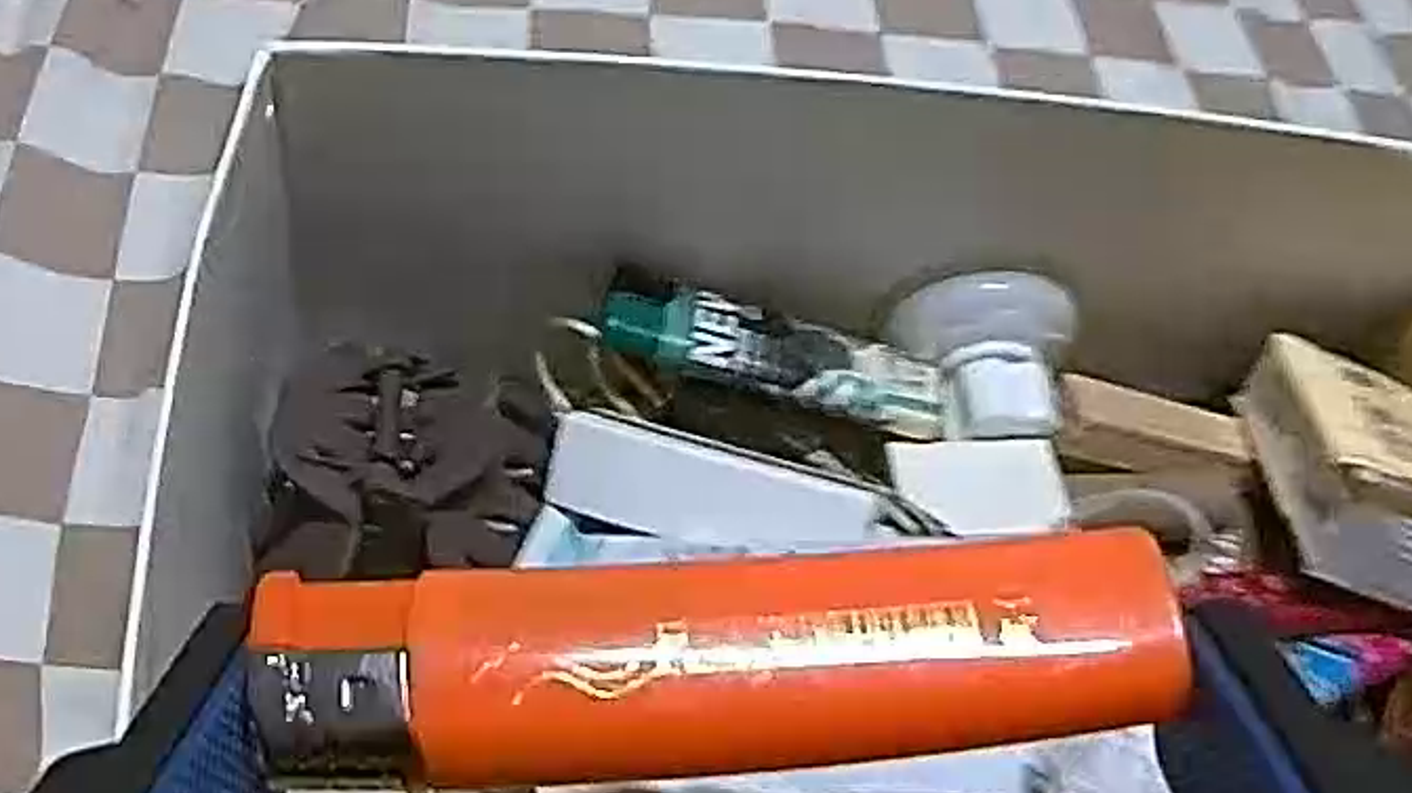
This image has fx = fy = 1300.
Of the box at (440,198) and the orange lighter, which sits deeper in the scene?
Answer:
the box
Compared to 2 inches, is the orange lighter wider? True or false?
Answer:
false
